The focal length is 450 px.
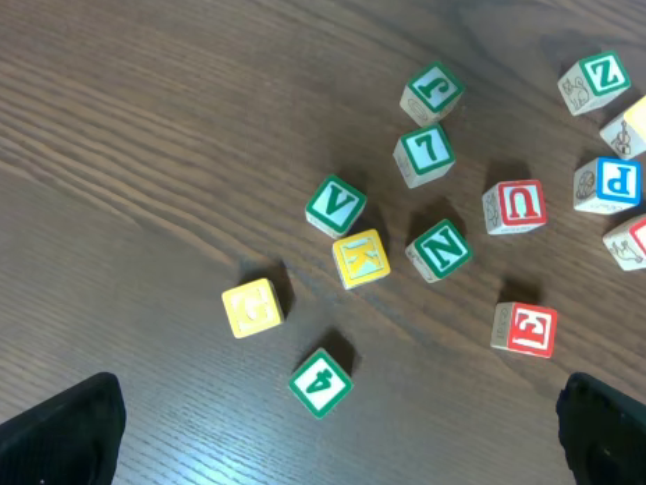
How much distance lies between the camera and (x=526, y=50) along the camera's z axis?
345 millimetres

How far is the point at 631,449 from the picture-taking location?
0.235ft

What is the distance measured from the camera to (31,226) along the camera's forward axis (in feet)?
1.060

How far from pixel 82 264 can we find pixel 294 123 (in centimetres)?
18.0

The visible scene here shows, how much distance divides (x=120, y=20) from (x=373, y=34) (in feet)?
0.644

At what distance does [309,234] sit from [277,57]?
140 mm

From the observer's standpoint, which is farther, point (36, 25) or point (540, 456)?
point (36, 25)

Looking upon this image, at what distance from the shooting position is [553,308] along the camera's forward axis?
311 mm

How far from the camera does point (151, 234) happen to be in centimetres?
32.2

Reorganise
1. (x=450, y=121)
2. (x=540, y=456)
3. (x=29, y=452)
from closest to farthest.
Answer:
(x=29, y=452) → (x=540, y=456) → (x=450, y=121)

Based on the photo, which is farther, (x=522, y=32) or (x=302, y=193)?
(x=522, y=32)

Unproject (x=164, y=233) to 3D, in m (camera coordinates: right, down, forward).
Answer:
(-0.111, -0.006, 0.322)

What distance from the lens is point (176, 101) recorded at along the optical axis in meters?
0.339

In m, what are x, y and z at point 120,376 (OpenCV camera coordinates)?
(-0.135, 0.090, 0.305)

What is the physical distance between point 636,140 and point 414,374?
0.735ft

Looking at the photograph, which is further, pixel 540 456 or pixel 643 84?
pixel 643 84

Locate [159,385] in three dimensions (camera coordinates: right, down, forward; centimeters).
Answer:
(-10.9, 9.5, 30.4)

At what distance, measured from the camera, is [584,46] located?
34.5 centimetres

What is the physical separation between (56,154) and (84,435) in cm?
30.7

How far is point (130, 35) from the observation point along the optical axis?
348 mm

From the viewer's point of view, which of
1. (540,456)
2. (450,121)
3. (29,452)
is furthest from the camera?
(450,121)

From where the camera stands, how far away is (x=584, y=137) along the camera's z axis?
0.332 m

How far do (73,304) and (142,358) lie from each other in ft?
0.203
